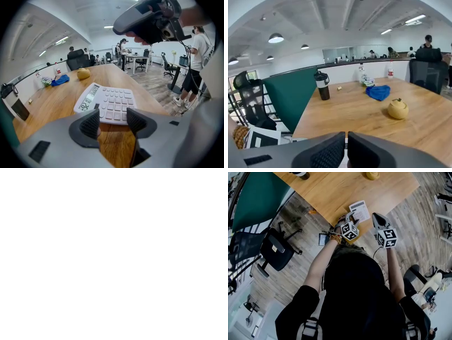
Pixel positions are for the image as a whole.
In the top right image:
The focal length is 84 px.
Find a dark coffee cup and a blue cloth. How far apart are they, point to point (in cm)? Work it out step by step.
Dark coffee cup: pixel (321, 85), depth ≈ 56.0 cm
Blue cloth: pixel (378, 92), depth ≈ 59.2 cm
Gap in the image plane ≈ 40.8 cm
Depth gap = 59.2 - 56.0 = 3.2 cm
Total distance = sqrt(gap in the image plane^2 + depth gap^2) = sqrt(40.8^2 + 3.2^2) = 40.9 cm
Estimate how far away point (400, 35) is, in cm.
416.9
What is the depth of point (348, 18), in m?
3.750
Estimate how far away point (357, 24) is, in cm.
457.3
